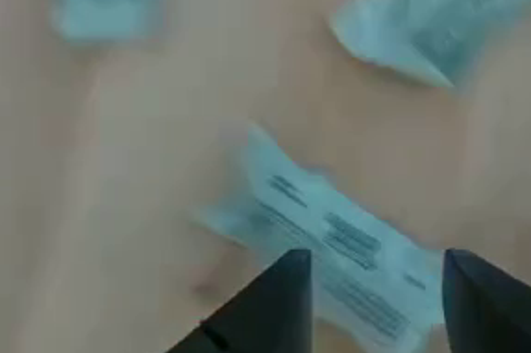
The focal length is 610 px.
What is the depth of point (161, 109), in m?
0.145
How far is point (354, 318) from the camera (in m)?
0.126
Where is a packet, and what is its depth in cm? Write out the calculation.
Pixel: (376, 274)
Opposite edges: (240, 191), (434, 326)
Span in the image = sqrt((434 - 240)^2 + (326 - 191)^2) = 236 px
Physical span ≈ 5.2 cm
Distance from the camera = focal length * physical span / span in the image = 610 * 5.2 / 236 = 13.4 cm
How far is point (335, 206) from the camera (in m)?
0.132
